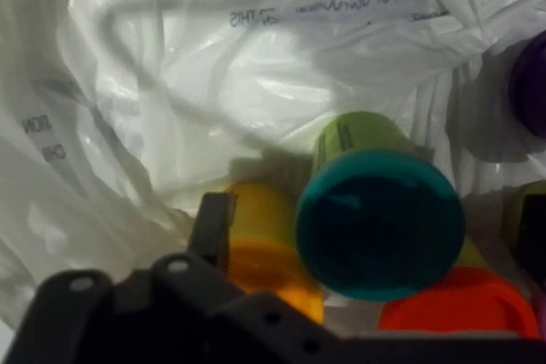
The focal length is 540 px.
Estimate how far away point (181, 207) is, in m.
0.21
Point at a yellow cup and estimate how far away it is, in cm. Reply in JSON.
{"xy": [266, 268], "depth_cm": 16.9}
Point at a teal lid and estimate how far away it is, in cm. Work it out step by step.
Pixel: (381, 220)
Opposite edges: (295, 225), (464, 225)
Size in pixels = 464 − 295 = 169 px
Physical size ≈ 4.7 cm
Distance from the camera = focal length × physical size ÷ size in pixels = 540 × 4.7 ÷ 169 = 15.0 cm
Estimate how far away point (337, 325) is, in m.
0.23
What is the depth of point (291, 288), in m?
0.17
